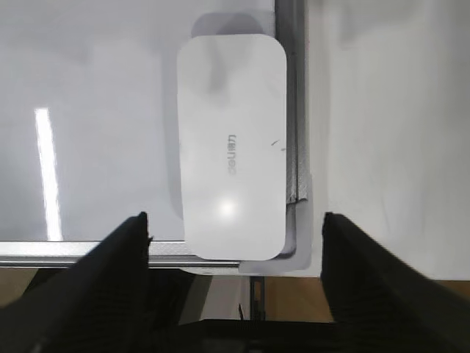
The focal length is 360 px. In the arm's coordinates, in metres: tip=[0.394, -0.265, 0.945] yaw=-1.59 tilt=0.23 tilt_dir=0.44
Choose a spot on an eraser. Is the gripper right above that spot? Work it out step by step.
Eraser: pixel (231, 148)
Where the gripper would land: (246, 172)
Offset right in the picture ≈ -0.009 m
Offset up in the picture ≈ 0.015 m
Picture right, in the arm's axes = (cos(yaw), sin(yaw)) = (cos(-1.59), sin(-1.59)) = (-0.019, -1.000)
Picture up, in the arm's axes = (-sin(yaw), cos(yaw)) = (1.000, -0.019)
Move = offset right × picture right + offset up × picture up = -0.009 × (-0.019, -1.000) + 0.015 × (1.000, -0.019) = (0.015, 0.009) m
New position = tip + move = (0.394, -0.265) + (0.015, 0.009) = (0.409, -0.256) m
Length of the move = √(0.015² + 0.009²) = 0.017 m
Lined up (within 0.02 m)? 0.017 < 0.02, so yes
